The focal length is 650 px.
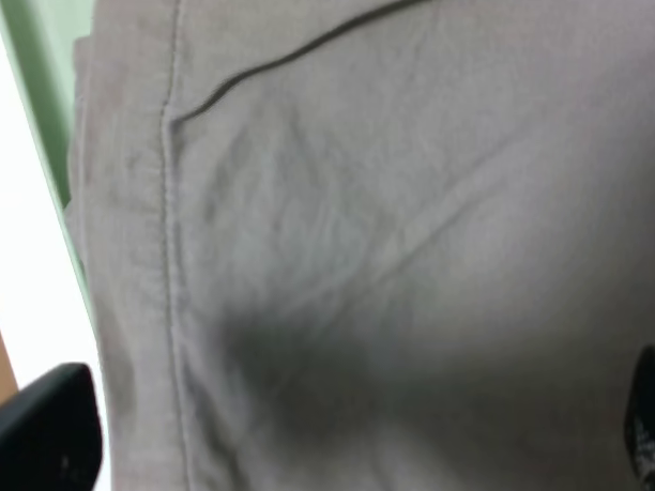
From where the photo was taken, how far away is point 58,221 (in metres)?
0.219

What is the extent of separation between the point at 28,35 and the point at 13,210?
0.187 ft

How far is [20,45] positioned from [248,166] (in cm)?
9.2

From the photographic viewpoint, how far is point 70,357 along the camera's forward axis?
0.226m

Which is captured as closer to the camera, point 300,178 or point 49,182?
point 300,178

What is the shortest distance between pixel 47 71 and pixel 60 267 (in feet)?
0.212

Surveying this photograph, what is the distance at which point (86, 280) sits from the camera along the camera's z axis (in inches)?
8.65

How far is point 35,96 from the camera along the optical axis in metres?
0.212

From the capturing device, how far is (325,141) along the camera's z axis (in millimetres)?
180

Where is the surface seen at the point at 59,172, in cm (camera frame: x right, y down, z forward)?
(-8.8, -2.4, 21.5)

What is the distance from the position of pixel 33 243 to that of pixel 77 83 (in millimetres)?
56

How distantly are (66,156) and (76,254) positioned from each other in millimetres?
32

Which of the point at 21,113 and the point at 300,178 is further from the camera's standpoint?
the point at 21,113

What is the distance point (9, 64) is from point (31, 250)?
0.201 ft

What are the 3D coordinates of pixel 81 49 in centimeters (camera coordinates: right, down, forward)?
(-7.7, -6.1, 20.4)

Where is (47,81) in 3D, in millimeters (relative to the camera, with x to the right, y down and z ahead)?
(-90, -53, 211)

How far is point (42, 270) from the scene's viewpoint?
223mm

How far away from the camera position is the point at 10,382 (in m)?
0.229

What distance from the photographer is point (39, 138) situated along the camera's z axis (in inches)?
8.44

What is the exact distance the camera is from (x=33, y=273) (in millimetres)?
223
